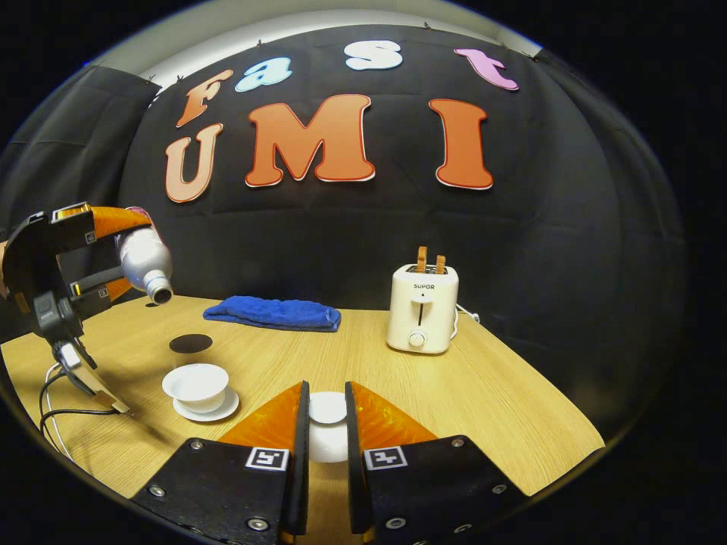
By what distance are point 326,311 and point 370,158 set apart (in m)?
0.455

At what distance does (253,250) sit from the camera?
67.4cm

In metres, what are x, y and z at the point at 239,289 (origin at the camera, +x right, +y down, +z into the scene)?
(-0.400, 0.062, 0.710)

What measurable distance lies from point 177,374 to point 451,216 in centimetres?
65.2

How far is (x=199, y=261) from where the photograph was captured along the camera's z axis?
0.704 metres

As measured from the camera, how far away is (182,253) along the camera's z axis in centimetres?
70.7

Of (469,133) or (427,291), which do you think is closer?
(427,291)

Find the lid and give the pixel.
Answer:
[327,409]

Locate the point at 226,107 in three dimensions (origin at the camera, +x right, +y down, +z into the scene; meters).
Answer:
(-0.450, -0.689, 0.570)

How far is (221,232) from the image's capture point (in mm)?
672

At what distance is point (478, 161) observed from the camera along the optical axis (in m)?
0.506

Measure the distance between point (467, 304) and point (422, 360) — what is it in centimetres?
30.5

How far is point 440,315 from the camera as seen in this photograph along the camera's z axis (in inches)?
15.87

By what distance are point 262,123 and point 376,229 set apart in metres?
0.525

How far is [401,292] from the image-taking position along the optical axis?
42.5 cm

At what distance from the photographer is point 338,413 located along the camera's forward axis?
4.34 inches

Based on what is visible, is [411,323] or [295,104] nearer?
[411,323]

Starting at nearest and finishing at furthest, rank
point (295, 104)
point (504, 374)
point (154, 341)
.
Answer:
point (504, 374), point (154, 341), point (295, 104)

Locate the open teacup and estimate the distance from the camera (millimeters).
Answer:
[195,383], 210 millimeters
